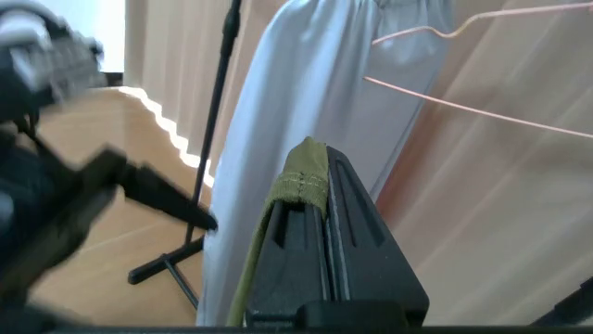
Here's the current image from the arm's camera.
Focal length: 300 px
distance camera to the point at (490, 83) = 57.2 cm
distance camera to the point at (145, 259) = 92.9 cm
distance camera to the point at (140, 305) = 82.6 cm
distance camera to the point at (165, 293) = 86.9 cm
distance camera to the point at (168, 49) = 112.1 cm
distance camera to the point at (354, 17) = 40.4 cm
distance from camera to the point at (493, 183) = 62.0 cm
Euclidean the point at (490, 83)–the point at (140, 305) = 100.1 cm
